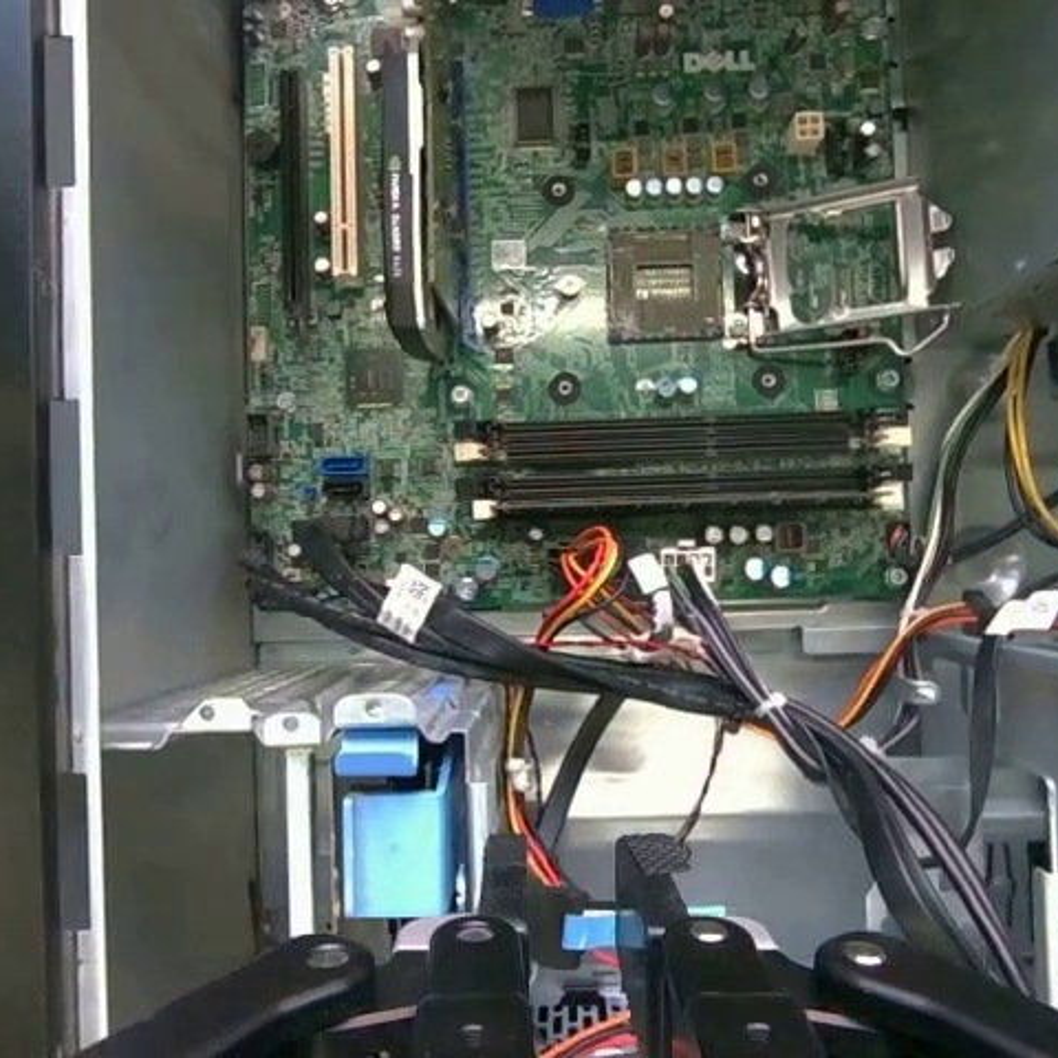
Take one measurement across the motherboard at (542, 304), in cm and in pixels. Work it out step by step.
True span ≈ 24.2 cm
Endpoints: (250, 304), (918, 304)
Span in the image = 918 - 250 = 668 px
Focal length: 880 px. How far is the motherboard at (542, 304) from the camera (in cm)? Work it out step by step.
Distance = focal length · true span / span in the image = 880 · 24.2 / 668 = 31.9 cm
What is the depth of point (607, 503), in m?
0.30
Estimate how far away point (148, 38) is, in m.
0.26
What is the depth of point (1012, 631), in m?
0.24
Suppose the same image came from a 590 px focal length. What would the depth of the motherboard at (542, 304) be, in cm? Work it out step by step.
Distance = focal length · true span / span in the image = 590 · 24.2 / 668 = 21.4 cm
